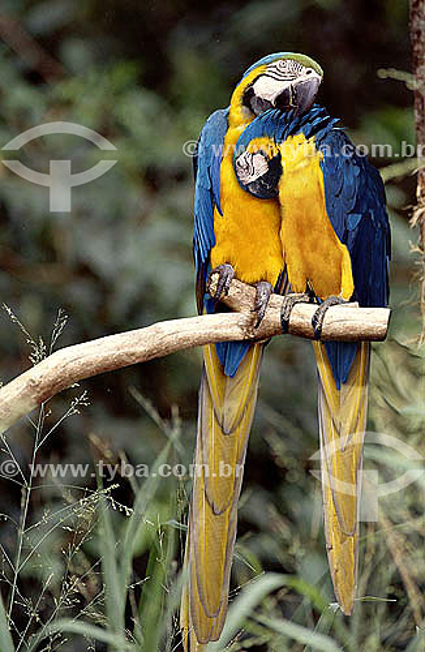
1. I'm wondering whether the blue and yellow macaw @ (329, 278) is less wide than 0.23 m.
Yep
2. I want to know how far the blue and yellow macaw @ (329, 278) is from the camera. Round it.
Approximately 1.8 m
